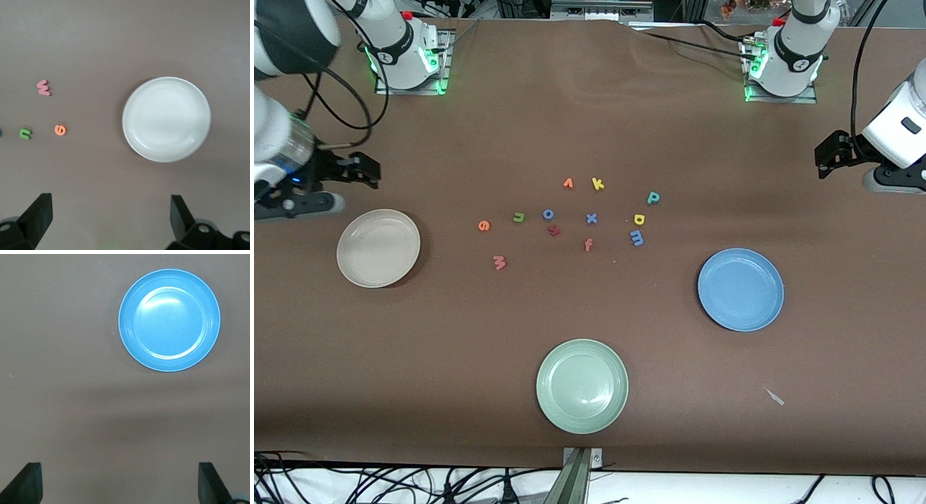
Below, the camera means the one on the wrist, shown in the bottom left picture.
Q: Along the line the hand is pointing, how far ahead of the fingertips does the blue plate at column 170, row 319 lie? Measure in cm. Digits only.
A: 37.9
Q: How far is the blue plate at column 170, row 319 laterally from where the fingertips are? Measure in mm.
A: right 74
